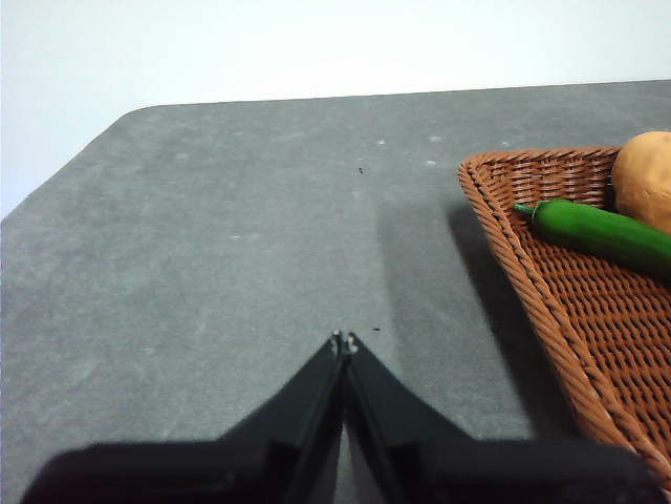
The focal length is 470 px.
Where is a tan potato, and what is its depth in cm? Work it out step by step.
Position in the image: (642, 170)
Edge pixels: (641, 134), (641, 221)
Apparent size = 221 − 134 = 87 px
Real size ≈ 6.5 cm
Depth = focal length × real size / apparent size = 470 × 6.5 / 87 = 35.1 cm
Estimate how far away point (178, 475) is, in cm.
5.2
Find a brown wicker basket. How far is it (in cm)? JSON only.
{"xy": [600, 315], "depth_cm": 29.1}
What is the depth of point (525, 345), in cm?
28.8
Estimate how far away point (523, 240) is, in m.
0.37
